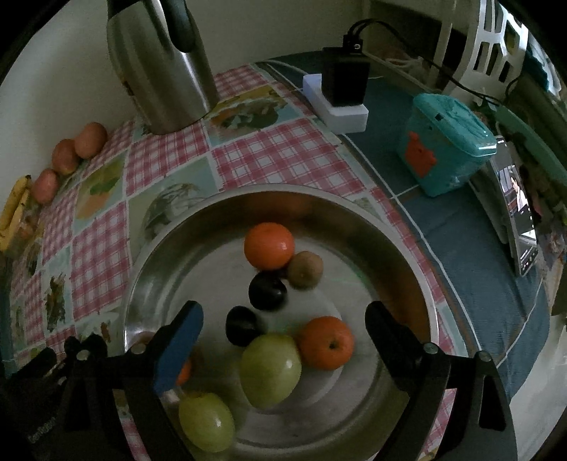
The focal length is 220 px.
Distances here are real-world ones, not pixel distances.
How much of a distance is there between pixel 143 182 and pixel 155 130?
0.101 metres

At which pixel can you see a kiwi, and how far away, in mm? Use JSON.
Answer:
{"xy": [306, 268], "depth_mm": 150}

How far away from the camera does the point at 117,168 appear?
0.246 meters

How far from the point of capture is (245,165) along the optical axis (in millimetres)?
217

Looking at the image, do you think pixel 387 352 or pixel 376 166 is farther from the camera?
pixel 376 166

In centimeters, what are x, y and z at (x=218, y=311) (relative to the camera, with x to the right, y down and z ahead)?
(-5.1, 5.5, 16.4)

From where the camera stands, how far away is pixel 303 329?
5.34 inches

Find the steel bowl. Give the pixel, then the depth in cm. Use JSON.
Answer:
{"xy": [160, 248], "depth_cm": 15.6}

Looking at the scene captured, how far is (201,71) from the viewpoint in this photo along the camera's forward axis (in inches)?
8.45

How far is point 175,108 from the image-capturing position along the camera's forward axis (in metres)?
0.232

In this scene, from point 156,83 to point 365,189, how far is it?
286 millimetres

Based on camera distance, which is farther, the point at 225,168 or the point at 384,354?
the point at 225,168

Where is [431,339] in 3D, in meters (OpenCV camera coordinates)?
(0.100, 0.065, 0.110)

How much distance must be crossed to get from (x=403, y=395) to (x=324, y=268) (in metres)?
0.119

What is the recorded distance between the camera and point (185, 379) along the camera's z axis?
127 mm

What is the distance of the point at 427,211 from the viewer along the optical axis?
0.183 meters

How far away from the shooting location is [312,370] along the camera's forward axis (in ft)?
0.465

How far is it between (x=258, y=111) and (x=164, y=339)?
0.930ft

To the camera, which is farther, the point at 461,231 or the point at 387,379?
the point at 461,231
